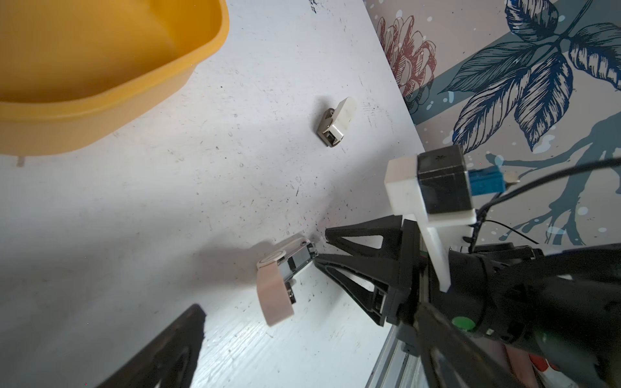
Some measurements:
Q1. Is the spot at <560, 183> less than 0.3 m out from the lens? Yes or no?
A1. No

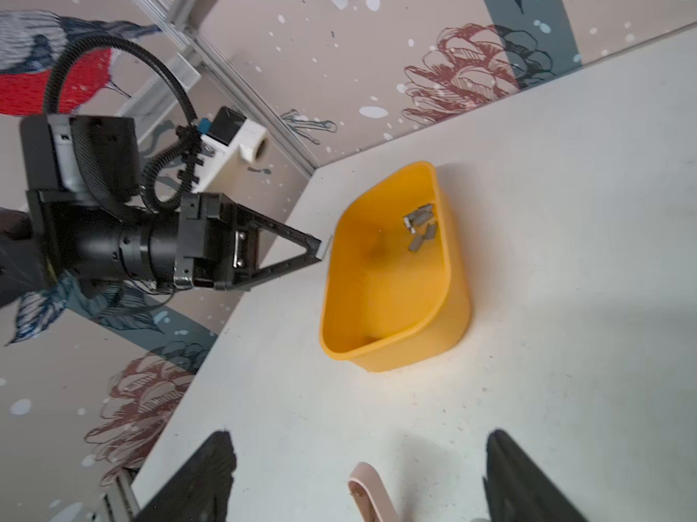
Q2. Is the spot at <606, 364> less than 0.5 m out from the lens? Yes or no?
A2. Yes

